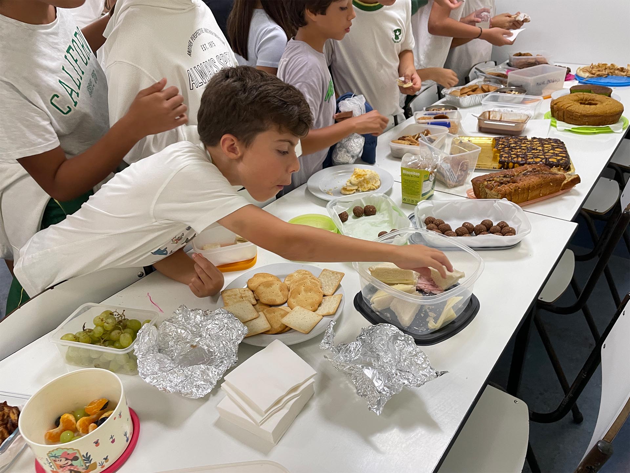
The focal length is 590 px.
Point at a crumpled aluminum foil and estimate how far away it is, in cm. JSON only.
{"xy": [380, 362], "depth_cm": 103.4}
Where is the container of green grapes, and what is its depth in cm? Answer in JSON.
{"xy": [101, 336], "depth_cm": 109.7}
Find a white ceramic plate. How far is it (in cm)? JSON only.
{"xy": [291, 333], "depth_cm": 114.0}
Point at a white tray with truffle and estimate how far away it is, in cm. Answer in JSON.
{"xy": [473, 219], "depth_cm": 151.7}
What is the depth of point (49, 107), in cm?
132.7
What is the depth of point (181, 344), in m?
1.088
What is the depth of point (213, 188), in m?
1.153
